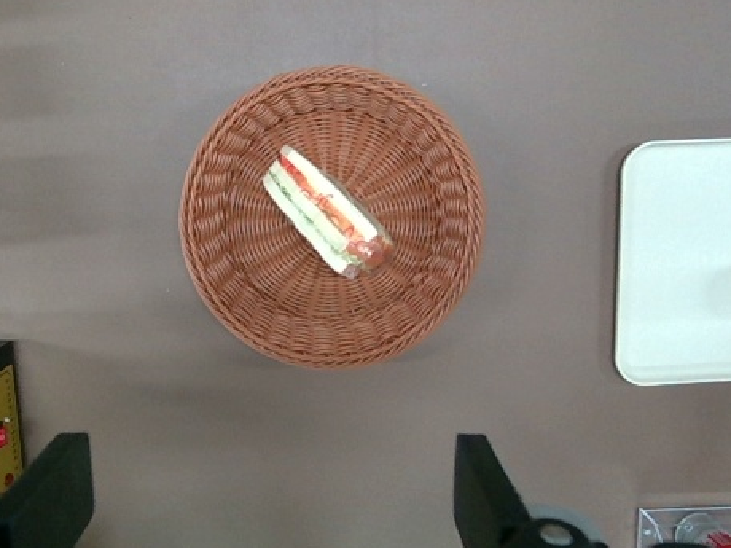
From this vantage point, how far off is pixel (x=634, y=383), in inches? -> 26.9
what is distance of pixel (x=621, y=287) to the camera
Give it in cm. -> 66.0
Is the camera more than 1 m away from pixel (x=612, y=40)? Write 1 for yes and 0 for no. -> 0
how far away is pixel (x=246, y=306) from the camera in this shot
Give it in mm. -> 592
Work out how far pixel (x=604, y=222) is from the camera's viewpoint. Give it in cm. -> 64.9
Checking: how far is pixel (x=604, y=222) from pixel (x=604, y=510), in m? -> 0.328
